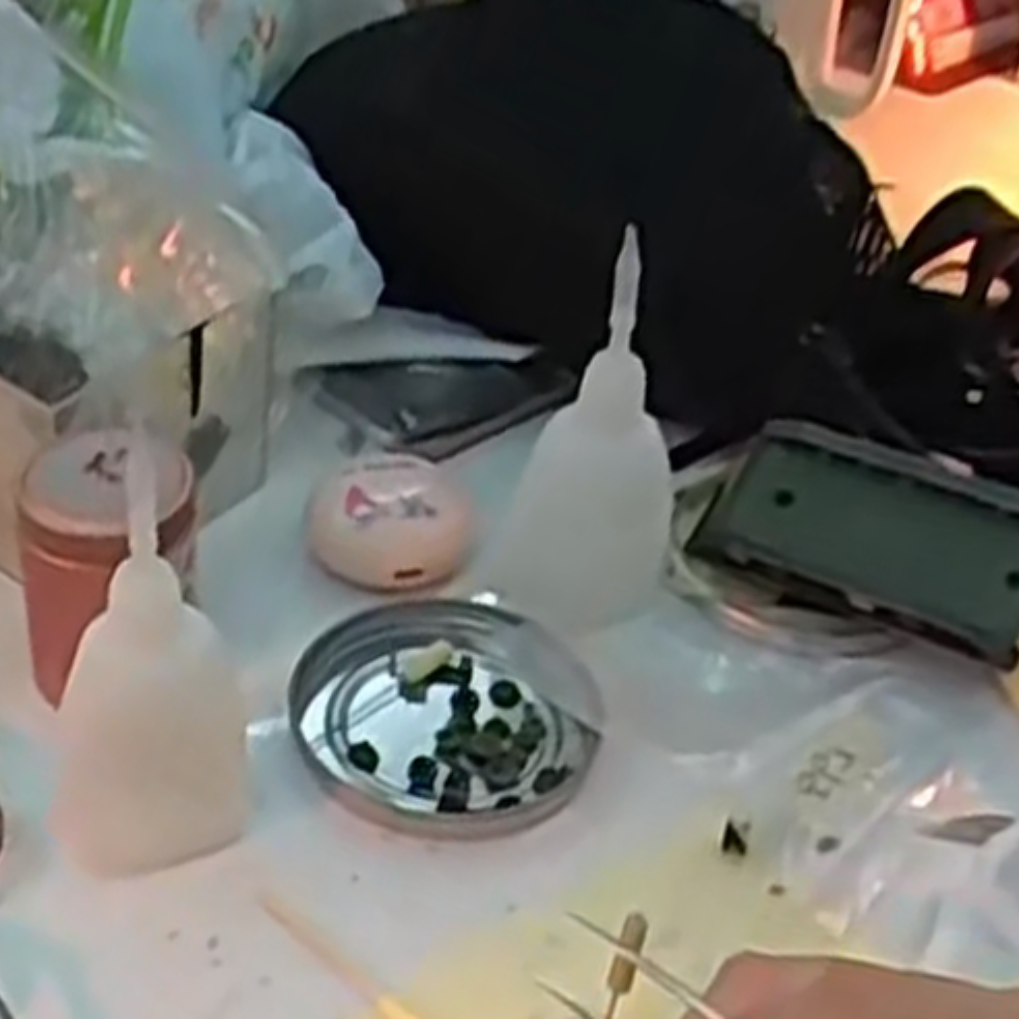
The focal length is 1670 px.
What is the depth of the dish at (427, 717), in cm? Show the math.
Endpoints: (288, 717), (605, 717)
Actual span ≈ 8.4 cm
Span in the image = 605 − 288 = 317 px
Depth = focal length × actual span ÷ span in the image = 1670 × 8.4 ÷ 317 = 44.3 cm
